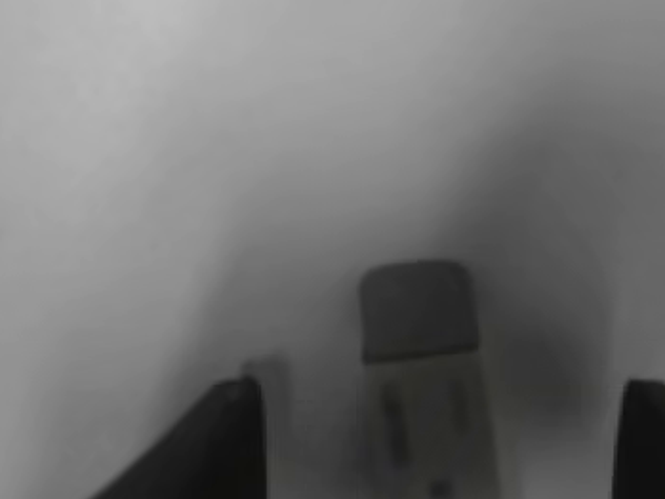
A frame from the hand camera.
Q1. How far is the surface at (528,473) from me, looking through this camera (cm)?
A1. 12.1 centimeters

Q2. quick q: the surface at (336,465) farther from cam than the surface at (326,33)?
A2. Yes

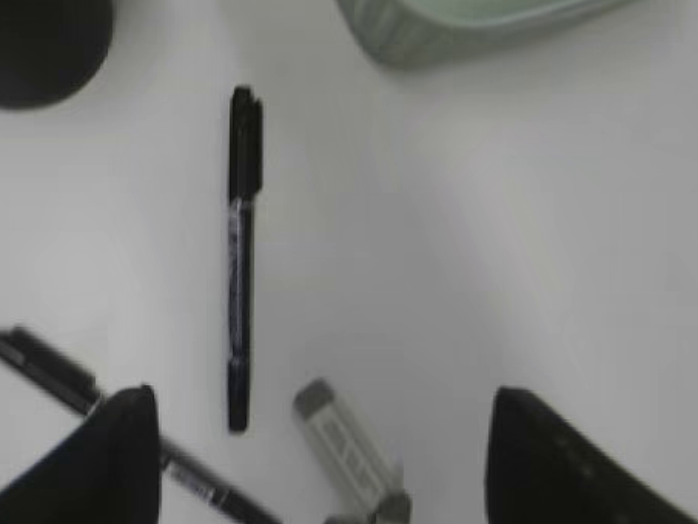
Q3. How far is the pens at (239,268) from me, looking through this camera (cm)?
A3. 31.2 centimeters

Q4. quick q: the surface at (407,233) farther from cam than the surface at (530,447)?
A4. Yes

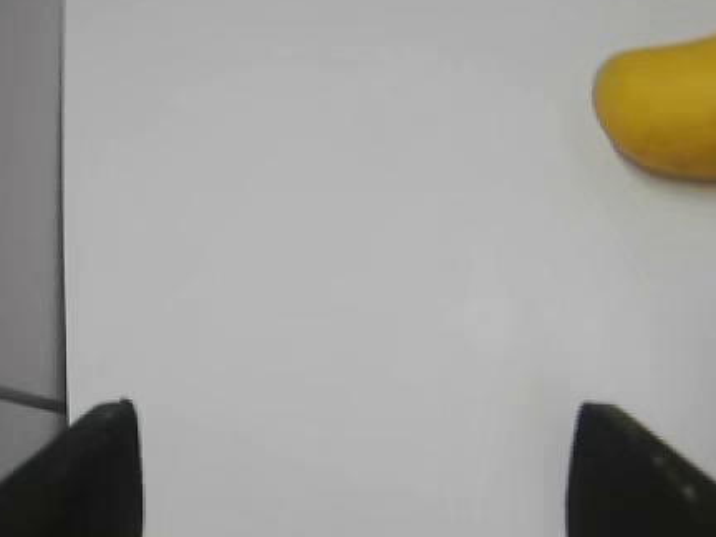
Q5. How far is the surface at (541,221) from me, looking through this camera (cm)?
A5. 38.8 centimeters

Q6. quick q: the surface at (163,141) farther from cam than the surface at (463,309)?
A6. Yes

